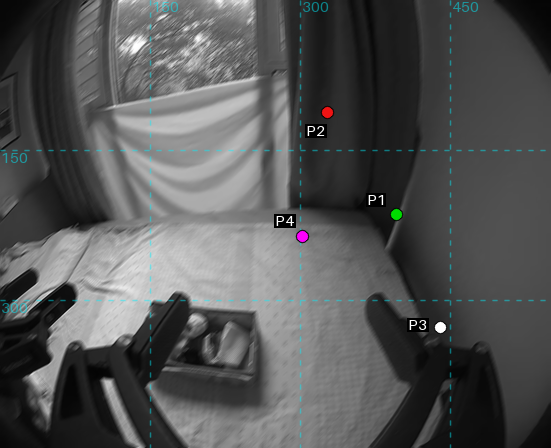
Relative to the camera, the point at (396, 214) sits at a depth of 93.3 centimetres.
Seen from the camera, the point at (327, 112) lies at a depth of 70.4 centimetres.
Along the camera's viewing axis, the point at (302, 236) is 85.2 centimetres out.
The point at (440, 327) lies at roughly 56.9 centimetres from the camera.
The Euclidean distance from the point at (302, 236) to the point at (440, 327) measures 69.3 centimetres.
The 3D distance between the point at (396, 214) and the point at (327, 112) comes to 59.5 centimetres.
